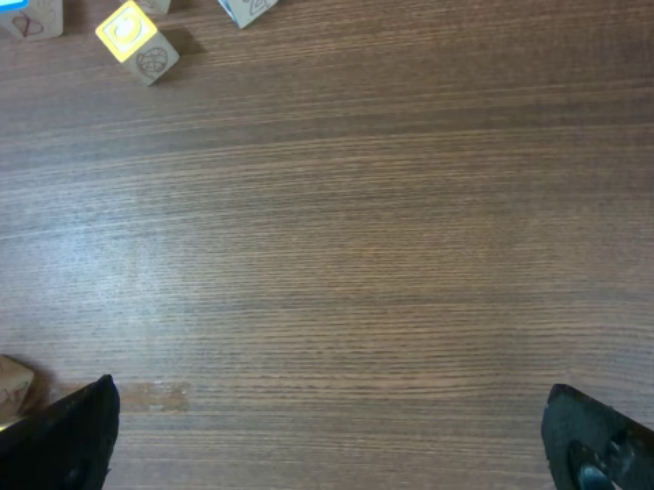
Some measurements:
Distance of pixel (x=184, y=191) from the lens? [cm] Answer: 27.5 centimeters
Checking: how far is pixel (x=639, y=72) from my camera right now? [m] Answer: 0.250 meters
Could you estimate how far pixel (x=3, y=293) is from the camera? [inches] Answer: 11.1 inches
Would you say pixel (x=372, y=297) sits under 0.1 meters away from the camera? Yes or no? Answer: no
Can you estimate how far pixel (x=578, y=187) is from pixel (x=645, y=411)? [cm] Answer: 12.3 centimeters
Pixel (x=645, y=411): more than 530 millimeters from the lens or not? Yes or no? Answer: no
